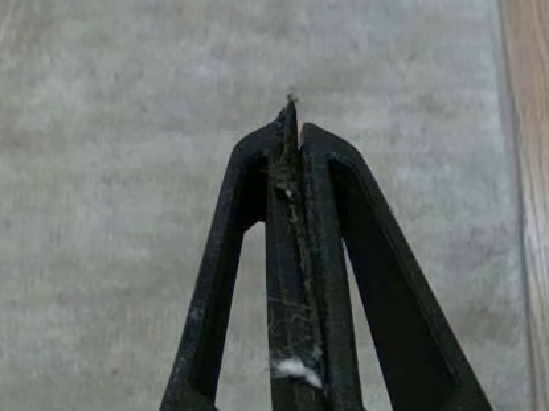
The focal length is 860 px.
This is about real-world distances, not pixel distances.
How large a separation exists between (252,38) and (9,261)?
0.297 meters

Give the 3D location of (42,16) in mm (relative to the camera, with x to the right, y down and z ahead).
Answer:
(-222, -181, 804)

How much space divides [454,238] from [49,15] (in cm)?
42.7

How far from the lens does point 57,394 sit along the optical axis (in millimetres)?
687

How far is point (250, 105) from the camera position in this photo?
761 millimetres

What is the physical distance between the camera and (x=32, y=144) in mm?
760

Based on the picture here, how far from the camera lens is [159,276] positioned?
0.720 m

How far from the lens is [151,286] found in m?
0.718

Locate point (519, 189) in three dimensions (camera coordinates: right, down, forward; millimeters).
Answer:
(207, -14, 746)

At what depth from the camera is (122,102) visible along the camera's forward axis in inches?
30.47

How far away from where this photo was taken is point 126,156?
756 mm

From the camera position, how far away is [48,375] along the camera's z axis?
2.269 ft

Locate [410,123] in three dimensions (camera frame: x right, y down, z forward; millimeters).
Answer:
(118, -73, 765)

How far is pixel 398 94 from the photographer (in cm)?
77.6
